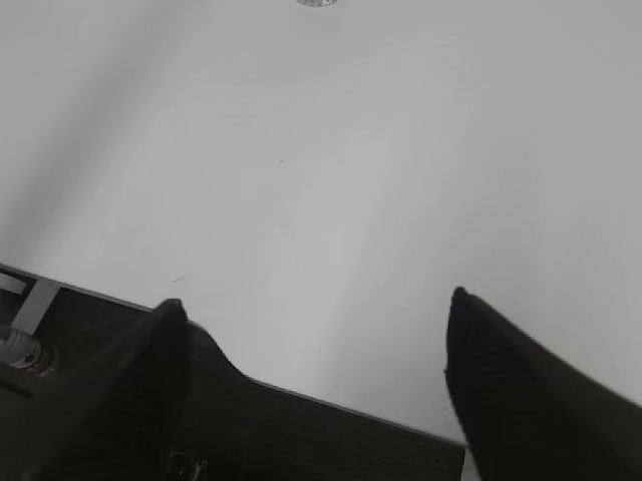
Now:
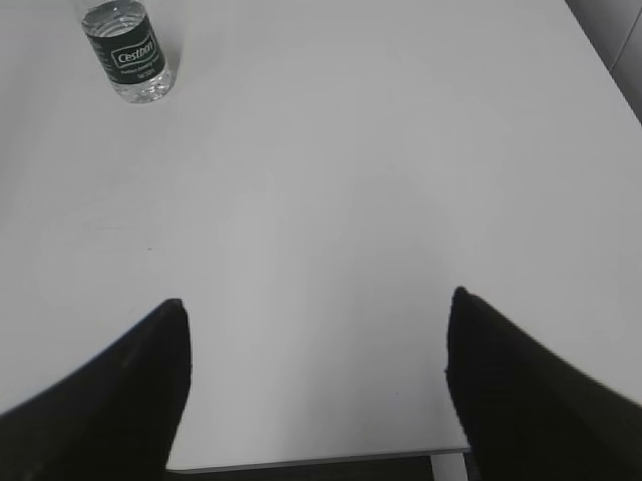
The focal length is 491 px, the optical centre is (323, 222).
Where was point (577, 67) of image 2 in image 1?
out of view
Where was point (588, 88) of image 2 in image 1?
out of view
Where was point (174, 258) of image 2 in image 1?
[302, 179]
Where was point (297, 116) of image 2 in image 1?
[467, 64]
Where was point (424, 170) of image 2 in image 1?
[596, 165]
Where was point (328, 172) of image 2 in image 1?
[484, 136]
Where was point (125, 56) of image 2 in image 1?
out of view
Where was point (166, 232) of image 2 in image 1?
[301, 151]
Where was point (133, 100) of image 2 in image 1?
[303, 1]
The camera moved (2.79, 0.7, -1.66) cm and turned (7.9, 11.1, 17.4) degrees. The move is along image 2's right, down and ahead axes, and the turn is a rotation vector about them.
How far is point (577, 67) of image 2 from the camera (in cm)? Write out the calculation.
In image 1: out of view, so can't triangulate
Depth ≈ 48.8 cm
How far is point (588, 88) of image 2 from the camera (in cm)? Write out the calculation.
In image 1: out of view, so can't triangulate
Depth ≈ 47.1 cm
